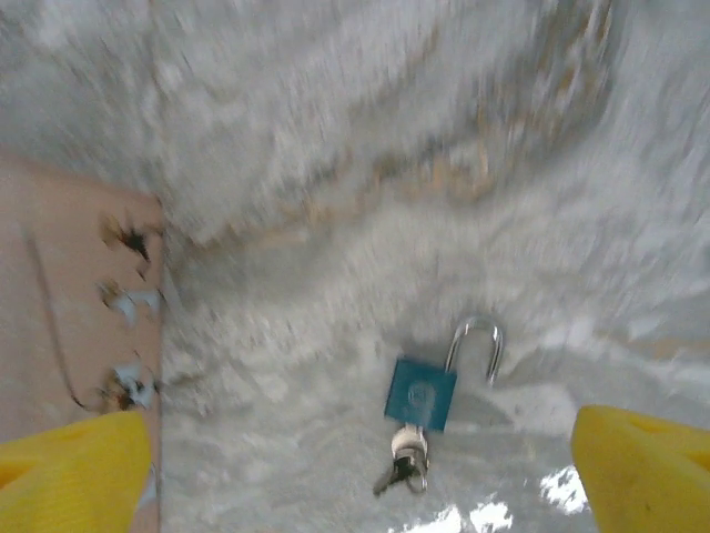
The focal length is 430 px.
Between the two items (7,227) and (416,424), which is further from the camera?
(416,424)

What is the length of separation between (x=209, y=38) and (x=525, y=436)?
22.5cm

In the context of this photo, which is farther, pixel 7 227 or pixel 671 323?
pixel 671 323

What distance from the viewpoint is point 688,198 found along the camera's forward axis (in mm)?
161

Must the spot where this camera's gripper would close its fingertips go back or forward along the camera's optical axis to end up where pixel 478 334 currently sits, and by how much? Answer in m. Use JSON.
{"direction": "forward", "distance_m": 0.082}

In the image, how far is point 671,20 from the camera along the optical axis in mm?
164

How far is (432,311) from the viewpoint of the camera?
0.587ft

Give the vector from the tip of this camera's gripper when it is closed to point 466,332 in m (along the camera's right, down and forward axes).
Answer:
(0.044, -0.009, 0.083)

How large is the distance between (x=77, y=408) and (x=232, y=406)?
6.2 centimetres

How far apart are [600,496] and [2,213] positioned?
0.17 meters

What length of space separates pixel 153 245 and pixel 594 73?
200mm

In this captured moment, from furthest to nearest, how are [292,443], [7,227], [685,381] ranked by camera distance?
[292,443] > [685,381] > [7,227]

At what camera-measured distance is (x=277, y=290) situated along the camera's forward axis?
7.59 inches

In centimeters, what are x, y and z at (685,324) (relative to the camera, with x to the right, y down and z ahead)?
(12.3, 2.2, 16.0)

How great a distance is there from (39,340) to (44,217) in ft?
0.13

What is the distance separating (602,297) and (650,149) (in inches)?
2.33

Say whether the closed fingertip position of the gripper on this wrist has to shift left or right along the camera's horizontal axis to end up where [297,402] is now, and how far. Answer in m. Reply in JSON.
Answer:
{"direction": "left", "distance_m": 0.027}

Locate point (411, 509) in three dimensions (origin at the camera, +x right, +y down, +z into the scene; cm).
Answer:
(2.3, 10.0, 17.8)

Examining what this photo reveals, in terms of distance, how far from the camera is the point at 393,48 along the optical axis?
0.18 metres

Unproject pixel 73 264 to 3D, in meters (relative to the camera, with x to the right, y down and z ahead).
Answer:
(-0.101, -0.001, 0.154)

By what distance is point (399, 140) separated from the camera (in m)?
0.18

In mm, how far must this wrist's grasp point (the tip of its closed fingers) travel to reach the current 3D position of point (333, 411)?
97

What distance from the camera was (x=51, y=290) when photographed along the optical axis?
0.15 m

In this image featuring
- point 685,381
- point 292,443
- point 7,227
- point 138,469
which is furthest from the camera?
point 292,443

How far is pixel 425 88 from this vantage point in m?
0.18

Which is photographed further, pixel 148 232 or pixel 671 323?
pixel 148 232

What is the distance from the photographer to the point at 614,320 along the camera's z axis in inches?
6.50
